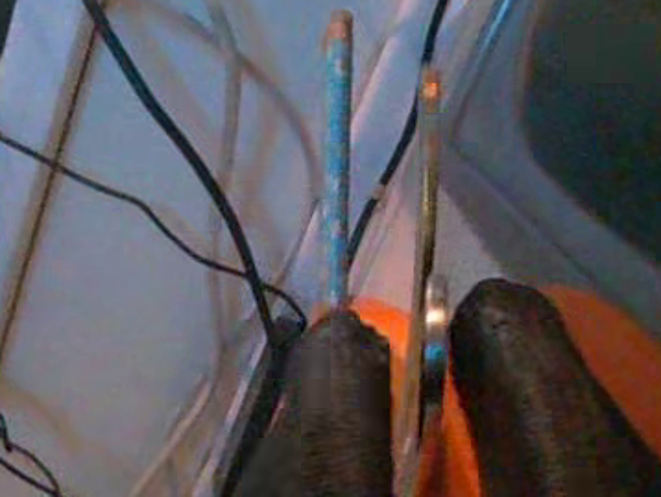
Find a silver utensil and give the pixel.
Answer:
(425, 217)

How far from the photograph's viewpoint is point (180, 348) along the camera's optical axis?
1.642 feet

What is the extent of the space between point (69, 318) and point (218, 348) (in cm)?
9.7

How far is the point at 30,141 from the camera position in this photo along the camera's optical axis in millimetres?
437

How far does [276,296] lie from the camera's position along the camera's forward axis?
493mm

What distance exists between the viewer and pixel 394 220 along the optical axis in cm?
43.6

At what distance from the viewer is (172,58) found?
43.6cm

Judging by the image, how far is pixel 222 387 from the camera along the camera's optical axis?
0.513 m

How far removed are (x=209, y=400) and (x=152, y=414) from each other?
4.2cm

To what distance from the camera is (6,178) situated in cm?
44.4

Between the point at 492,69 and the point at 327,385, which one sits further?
the point at 492,69

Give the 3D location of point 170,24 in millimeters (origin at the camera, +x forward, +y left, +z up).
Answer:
(428, 89, 124)

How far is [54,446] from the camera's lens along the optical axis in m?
0.523

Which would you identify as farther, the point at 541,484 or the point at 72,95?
the point at 72,95

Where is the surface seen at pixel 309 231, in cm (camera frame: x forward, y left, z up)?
(49.1, 1.4, 1.0)

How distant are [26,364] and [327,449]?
477 millimetres

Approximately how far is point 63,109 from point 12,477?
0.894 feet
